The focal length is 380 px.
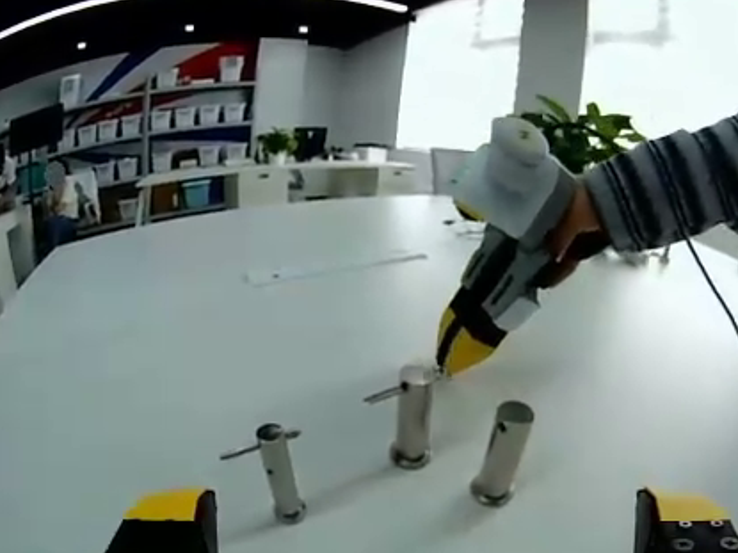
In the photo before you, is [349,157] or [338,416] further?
[349,157]

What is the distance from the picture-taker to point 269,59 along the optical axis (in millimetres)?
4507

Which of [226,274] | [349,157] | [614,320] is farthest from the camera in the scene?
[349,157]

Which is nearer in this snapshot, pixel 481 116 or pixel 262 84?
pixel 481 116

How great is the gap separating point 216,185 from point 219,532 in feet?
15.20

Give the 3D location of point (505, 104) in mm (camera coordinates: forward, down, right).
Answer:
(2904, -1554, 1133)

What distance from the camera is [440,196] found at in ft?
4.53

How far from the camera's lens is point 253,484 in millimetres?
190

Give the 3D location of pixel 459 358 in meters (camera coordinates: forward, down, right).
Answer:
(0.287, 0.064, 0.072)

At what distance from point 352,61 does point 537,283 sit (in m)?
5.74

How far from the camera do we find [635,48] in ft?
5.75

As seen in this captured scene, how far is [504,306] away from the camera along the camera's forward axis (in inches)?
9.99

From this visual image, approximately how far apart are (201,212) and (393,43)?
3.14 m

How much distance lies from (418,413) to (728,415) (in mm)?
329

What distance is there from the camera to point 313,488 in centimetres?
19.1

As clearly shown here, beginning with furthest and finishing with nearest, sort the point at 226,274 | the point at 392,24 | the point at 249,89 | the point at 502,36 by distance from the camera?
the point at 249,89 → the point at 392,24 → the point at 502,36 → the point at 226,274

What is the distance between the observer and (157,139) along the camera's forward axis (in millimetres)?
4077

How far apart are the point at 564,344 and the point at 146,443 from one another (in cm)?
39.9

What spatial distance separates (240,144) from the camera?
14.846 feet

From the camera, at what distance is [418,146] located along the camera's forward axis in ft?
13.12

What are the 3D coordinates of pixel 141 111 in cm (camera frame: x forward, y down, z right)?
(394.4, -225.5, -301.5)

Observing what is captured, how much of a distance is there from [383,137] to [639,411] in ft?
15.40

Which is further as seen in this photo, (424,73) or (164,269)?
(424,73)
